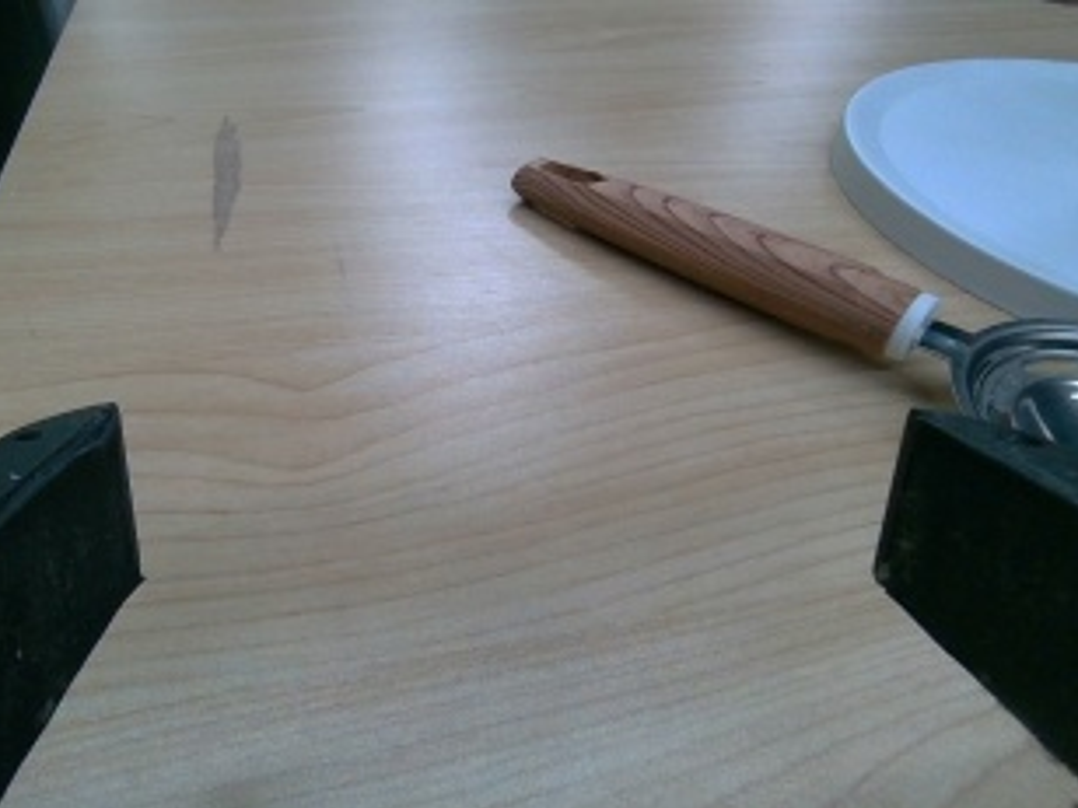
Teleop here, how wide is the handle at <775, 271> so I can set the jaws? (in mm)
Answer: 19 millimetres.
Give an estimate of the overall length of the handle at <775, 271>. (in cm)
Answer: 12.0 centimetres.
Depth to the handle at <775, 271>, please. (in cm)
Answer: 19.1 centimetres.
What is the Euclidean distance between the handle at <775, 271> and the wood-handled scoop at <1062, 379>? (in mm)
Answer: 66 millimetres.
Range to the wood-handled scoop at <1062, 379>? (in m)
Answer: 0.170 metres.
